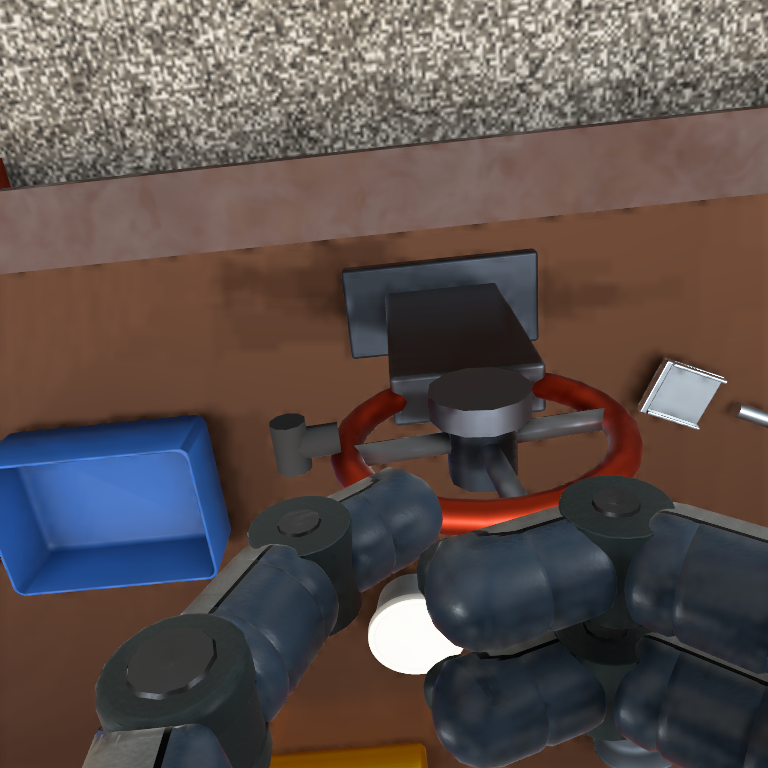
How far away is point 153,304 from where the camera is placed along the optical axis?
0.557 metres

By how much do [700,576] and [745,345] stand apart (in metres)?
0.577

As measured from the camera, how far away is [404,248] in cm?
54.1

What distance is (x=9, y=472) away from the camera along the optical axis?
598mm

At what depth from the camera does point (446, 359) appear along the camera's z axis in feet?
1.336

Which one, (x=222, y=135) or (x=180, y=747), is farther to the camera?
(x=222, y=135)

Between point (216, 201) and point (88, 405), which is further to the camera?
point (88, 405)

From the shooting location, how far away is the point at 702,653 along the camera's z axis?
0.085m

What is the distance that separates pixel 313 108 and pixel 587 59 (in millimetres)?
515

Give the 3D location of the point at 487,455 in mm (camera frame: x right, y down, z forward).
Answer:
(49, 34, 324)

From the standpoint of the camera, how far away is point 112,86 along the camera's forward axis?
126.6cm

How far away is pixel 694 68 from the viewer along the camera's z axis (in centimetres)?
126.7

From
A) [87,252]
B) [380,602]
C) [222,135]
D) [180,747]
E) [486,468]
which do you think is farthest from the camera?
[222,135]

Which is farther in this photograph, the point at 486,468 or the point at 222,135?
the point at 222,135

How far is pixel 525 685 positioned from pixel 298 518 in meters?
0.039

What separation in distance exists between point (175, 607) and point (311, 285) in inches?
14.35

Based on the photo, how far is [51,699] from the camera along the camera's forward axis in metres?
0.734

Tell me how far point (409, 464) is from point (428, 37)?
939mm

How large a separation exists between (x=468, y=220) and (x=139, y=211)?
9.66 inches

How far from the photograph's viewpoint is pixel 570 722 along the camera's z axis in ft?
0.278

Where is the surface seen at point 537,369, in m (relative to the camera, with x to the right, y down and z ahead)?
(0.088, -0.008, 0.389)

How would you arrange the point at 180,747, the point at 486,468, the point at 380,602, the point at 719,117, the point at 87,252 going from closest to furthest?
the point at 180,747 → the point at 486,468 → the point at 719,117 → the point at 87,252 → the point at 380,602

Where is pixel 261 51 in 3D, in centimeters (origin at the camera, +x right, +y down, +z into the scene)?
(-22.4, -60.8, 124.5)
